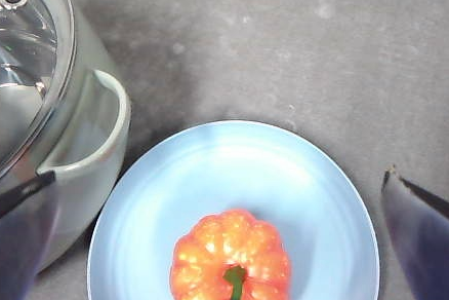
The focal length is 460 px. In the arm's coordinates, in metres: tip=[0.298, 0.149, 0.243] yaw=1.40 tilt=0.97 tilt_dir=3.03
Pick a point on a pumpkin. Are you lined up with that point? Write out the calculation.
Pumpkin: pixel (230, 261)
Going straight down, the gripper lands at: (239, 299)
Offset right in the picture ≈ -0.006 m
Offset up in the picture ≈ 0.021 m
Picture right, in the arm's axes = (cos(yaw), sin(yaw)) = (cos(1.40), sin(1.40)) = (0.170, 0.985)
Picture up, in the arm's axes = (-sin(yaw), cos(yaw)) = (-0.985, 0.170)
Move = offset right × picture right + offset up × picture up = -0.006 × (0.170, 0.985) + 0.021 × (-0.985, 0.170) = (-0.022, -0.002) m
New position = tip + move = (0.298, 0.149) + (-0.022, -0.002) = (0.276, 0.147) m
Distance to move = √((-0.022)² + (-0.002)²) = 0.022 m
Lined up (within 0.02 m)? 0.022 ≥ 0.02, so no
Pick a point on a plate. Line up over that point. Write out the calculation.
Plate: pixel (225, 158)
Going straight down, the gripper lands at: (239, 299)
Offset right in the picture ≈ -0.012 m
Offset up in the picture ≈ 0.113 m
Picture right, in the arm's axes = (cos(yaw), sin(yaw)) = (cos(1.40), sin(1.40)) = (0.170, 0.985)
Picture up, in the arm's axes = (-sin(yaw), cos(yaw)) = (-0.985, 0.170)
Move = offset right × picture right + offset up × picture up = -0.012 × (0.170, 0.985) + 0.113 × (-0.985, 0.170) = (-0.113, 0.007) m
New position = tip + move = (0.298, 0.149) + (-0.113, 0.007) = (0.185, 0.156) m
Distance to move = √((-0.113)² + 0.007²) = 0.113 m
Lined up already (within 0.02 m)? 0.113 ≥ 0.02, so no
